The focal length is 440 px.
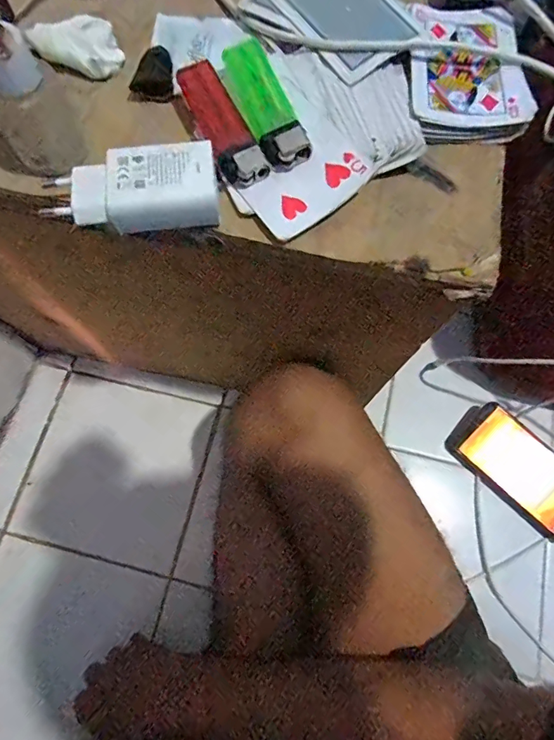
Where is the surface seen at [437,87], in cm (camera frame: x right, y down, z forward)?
(9.0, -15.8, 24.4)

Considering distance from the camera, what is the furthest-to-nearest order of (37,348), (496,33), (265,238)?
1. (37,348)
2. (496,33)
3. (265,238)

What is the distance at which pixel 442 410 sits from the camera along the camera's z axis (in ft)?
1.802

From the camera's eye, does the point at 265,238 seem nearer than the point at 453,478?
Yes

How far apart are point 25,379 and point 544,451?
0.633 metres

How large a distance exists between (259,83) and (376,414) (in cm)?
39.5

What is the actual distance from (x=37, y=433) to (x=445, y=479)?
0.518 m

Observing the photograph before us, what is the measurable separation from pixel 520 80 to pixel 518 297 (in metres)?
0.218

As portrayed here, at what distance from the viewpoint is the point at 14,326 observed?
497 mm

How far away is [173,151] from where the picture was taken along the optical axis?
0.215m

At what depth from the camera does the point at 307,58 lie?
0.247 metres

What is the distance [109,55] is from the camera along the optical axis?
0.855 feet

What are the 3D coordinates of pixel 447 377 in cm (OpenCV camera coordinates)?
(21.8, 1.0, 55.7)

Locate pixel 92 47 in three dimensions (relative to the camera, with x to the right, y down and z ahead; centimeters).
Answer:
(-10.9, -19.0, 25.7)

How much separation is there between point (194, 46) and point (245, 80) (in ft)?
0.172

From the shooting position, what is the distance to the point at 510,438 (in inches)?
19.96

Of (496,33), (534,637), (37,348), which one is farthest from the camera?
(37,348)

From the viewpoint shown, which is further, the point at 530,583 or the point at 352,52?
the point at 530,583

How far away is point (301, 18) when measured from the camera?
254 millimetres

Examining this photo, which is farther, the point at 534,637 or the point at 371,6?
the point at 534,637

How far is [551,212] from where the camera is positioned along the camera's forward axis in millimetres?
384

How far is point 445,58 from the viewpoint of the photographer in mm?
249

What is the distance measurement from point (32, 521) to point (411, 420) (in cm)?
46.9
